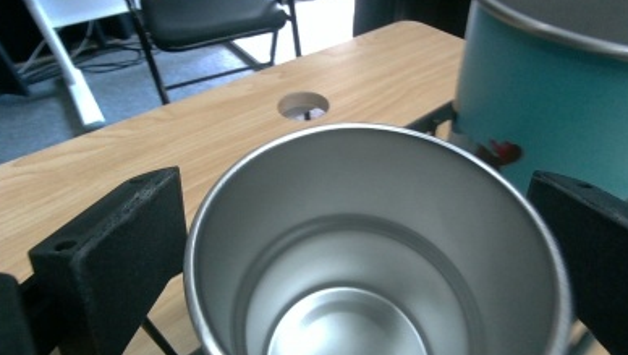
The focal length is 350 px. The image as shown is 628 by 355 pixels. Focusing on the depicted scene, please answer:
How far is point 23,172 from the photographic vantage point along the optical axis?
10.83 inches

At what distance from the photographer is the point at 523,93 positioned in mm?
95

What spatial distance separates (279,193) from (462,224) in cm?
4.6

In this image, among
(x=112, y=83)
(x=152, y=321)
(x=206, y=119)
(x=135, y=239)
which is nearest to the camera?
(x=135, y=239)

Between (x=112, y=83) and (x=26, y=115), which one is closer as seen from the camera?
(x=26, y=115)

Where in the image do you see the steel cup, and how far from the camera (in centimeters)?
[373, 245], 10.1 centimeters

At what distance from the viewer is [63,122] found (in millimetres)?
1318

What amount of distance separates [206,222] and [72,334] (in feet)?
0.094

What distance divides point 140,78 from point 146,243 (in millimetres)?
1703

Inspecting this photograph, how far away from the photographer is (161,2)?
38.51 inches

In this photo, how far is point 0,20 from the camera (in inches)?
54.93

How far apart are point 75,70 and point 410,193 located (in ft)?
5.642

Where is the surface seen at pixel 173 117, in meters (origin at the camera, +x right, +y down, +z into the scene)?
(-0.130, -0.056, 0.326)

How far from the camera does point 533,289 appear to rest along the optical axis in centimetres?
6.7

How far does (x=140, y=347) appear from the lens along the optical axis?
183mm

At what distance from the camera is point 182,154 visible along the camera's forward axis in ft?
0.947

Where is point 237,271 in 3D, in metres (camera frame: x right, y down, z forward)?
(-0.018, 0.022, 0.083)

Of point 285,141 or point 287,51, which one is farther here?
point 287,51
